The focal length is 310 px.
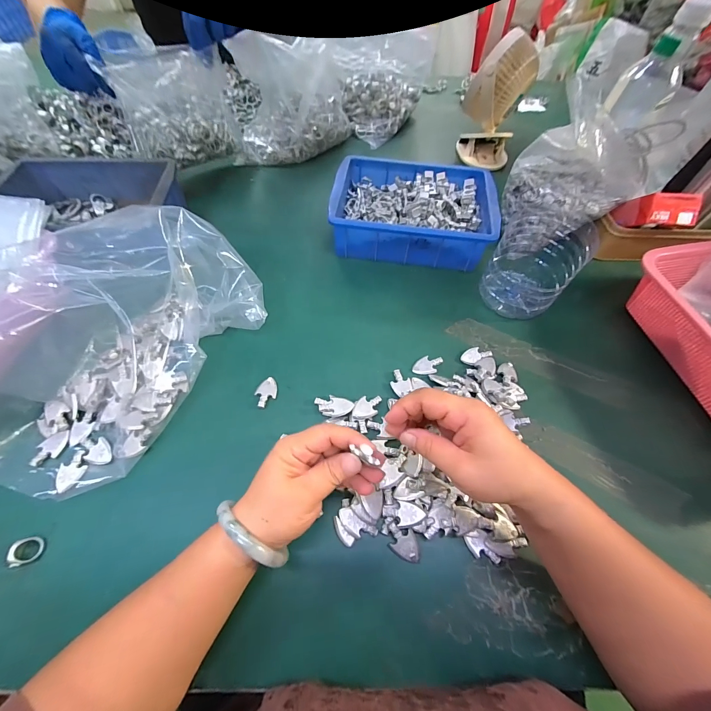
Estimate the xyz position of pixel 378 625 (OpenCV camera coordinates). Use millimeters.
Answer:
(19, 228, 261)

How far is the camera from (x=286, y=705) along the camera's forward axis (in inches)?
7.57

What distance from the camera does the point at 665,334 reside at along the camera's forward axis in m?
0.392

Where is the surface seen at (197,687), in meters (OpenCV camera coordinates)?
(-0.123, 0.258, 0.240)

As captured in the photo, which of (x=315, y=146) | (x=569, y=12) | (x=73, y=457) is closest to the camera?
(x=73, y=457)

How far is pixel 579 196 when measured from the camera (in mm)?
457

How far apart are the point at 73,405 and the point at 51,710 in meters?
0.262

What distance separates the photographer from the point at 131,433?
1.081 feet

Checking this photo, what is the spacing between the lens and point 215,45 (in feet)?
1.540

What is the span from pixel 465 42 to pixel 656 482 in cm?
242.2

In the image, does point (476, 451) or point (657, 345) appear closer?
point (476, 451)

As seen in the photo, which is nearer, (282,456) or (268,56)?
(282,456)

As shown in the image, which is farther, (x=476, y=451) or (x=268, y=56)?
(x=268, y=56)

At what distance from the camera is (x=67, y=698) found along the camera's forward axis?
18.4cm

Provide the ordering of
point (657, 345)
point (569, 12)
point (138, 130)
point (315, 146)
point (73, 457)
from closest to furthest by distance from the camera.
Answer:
point (73, 457) → point (657, 345) → point (138, 130) → point (315, 146) → point (569, 12)

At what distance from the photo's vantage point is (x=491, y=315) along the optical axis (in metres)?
0.444

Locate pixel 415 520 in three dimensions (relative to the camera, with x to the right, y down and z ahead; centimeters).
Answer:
(5.6, 15.5, 28.9)

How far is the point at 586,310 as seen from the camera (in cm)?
45.4

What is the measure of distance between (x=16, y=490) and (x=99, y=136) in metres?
0.658

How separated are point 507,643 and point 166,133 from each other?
2.619 ft

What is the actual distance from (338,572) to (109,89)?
713 mm

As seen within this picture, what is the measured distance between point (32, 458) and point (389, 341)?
41.3cm

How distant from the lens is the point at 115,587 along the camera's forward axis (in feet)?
0.905
